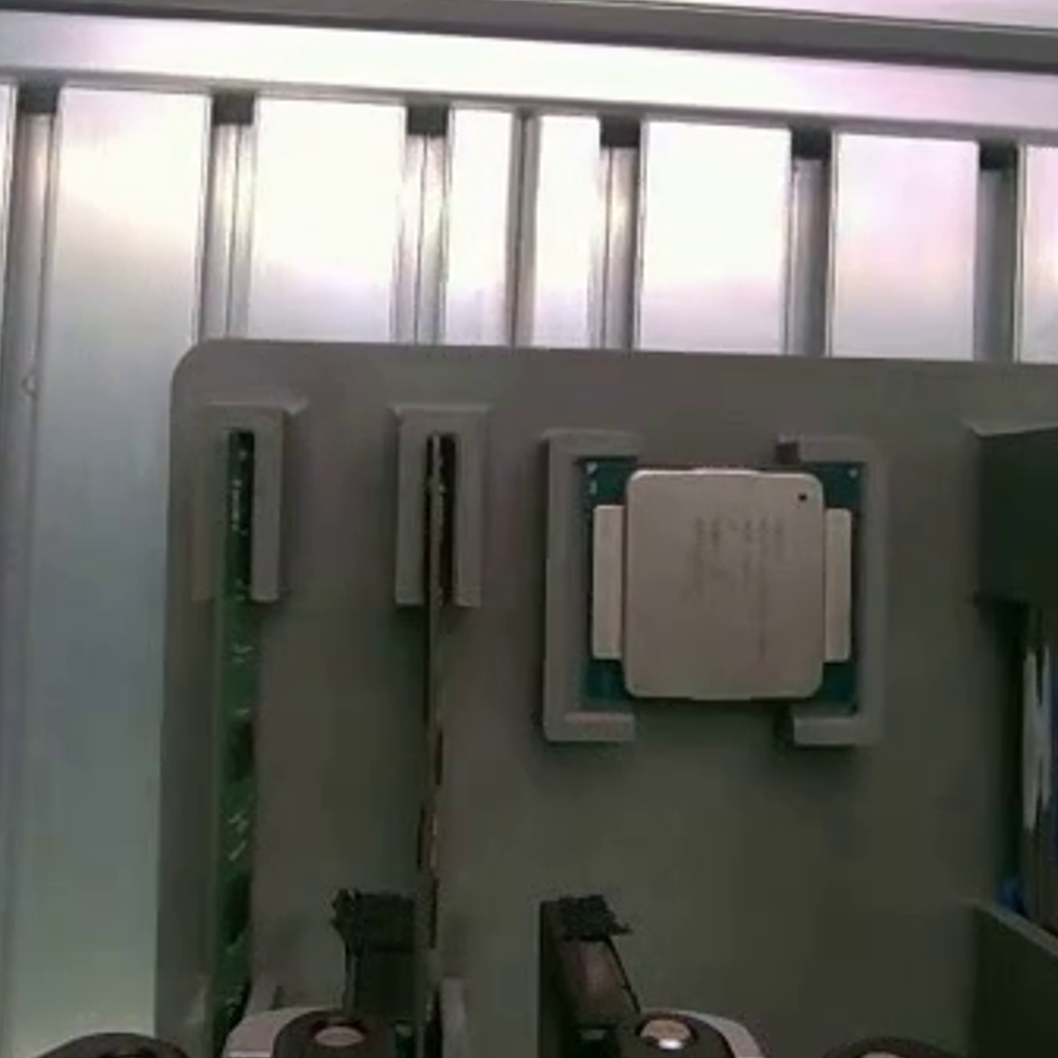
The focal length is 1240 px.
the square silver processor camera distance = 23 cm
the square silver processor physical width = 4 cm
